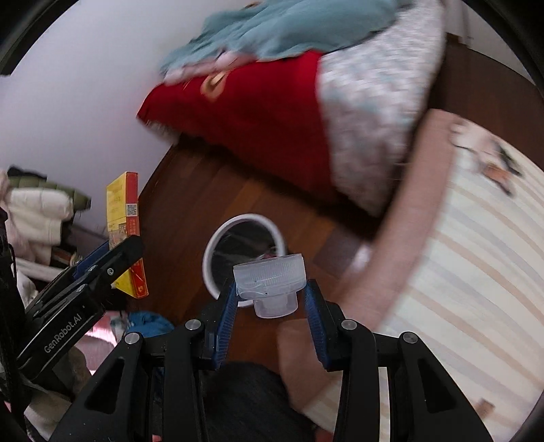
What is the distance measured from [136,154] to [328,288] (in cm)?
150.0

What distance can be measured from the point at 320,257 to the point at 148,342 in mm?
691

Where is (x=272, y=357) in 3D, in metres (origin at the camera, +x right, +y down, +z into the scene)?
(0.008, 0.453, 0.662)

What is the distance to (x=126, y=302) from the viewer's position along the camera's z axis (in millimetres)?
762

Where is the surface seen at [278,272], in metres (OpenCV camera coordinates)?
(0.005, 0.025, 0.124)

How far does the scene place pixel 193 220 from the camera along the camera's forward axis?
1.075 m

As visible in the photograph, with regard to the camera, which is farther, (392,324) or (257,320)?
(257,320)

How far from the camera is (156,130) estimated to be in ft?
3.984

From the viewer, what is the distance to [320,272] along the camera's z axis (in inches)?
27.62

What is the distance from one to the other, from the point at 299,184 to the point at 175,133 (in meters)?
1.174

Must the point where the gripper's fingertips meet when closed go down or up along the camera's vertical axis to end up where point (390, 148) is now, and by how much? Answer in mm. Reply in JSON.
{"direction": "up", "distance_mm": 186}

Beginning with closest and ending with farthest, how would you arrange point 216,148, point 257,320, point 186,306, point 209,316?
point 209,316 < point 257,320 < point 186,306 < point 216,148

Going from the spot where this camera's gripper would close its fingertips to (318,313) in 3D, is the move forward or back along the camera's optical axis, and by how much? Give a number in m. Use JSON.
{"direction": "back", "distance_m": 0.041}

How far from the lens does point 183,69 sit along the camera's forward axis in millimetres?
618

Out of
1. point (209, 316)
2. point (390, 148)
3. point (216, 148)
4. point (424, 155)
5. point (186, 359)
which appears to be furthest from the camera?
point (216, 148)

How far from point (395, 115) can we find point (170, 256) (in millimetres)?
1161

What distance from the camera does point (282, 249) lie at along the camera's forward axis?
0.494m

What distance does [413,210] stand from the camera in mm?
239

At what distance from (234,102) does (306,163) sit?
267mm

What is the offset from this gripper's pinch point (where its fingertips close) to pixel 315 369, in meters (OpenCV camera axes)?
(0.059, 0.147, 0.102)

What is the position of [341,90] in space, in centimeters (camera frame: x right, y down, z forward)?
(13.0, -25.7, 30.6)

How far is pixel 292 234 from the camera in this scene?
2.609ft

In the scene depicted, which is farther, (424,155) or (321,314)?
(424,155)

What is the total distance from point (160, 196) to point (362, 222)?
1.281 metres

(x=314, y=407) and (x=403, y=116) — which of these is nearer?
(x=314, y=407)

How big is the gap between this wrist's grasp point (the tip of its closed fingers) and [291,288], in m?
0.013

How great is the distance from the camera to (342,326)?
7.5 cm
